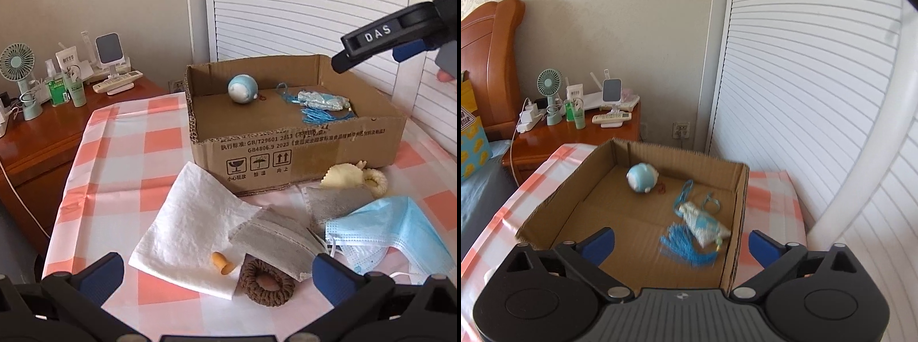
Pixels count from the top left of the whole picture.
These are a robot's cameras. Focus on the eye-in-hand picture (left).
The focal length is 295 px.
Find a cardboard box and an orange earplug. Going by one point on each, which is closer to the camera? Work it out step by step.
Cardboard box: pixel (296, 155), depth ≈ 29.6 cm
Orange earplug: pixel (222, 262), depth ≈ 24.7 cm
Compare the depths: 24.7 < 29.6
Closer to the camera: orange earplug
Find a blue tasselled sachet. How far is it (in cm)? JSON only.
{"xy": [320, 102], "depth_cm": 40.2}
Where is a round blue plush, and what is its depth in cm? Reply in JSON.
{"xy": [242, 89], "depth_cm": 42.6}
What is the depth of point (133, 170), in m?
0.367
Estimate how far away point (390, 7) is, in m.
0.425
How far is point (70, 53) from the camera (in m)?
0.579
